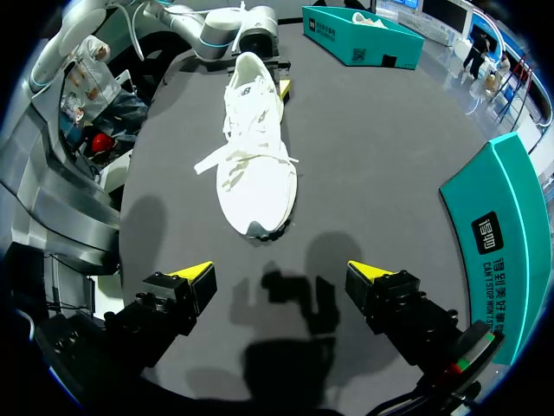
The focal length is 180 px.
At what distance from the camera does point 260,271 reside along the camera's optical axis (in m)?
0.223

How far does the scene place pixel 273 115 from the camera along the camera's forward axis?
23.3 centimetres

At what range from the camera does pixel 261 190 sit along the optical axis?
20.9cm

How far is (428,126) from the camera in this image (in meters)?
0.284

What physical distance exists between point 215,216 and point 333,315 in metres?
0.214

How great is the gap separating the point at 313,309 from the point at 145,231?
0.303 metres

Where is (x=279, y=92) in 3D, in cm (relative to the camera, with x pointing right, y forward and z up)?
(0.0, 30.3, 20.3)

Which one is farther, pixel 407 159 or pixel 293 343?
pixel 407 159

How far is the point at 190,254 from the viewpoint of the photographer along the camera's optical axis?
9.50 inches

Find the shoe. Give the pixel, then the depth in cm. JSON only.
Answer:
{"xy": [255, 146], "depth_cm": 20.9}

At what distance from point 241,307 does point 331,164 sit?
0.796ft

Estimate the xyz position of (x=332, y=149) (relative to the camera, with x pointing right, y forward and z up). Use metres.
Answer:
(0.087, 0.281, 0.082)

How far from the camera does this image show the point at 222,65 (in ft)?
1.517

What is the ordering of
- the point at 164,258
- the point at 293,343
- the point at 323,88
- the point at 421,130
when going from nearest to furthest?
the point at 293,343 < the point at 164,258 < the point at 421,130 < the point at 323,88

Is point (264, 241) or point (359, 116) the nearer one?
point (264, 241)

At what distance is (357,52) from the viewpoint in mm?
342

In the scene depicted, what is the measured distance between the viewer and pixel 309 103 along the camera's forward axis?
1.087 ft

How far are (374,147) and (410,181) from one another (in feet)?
0.279
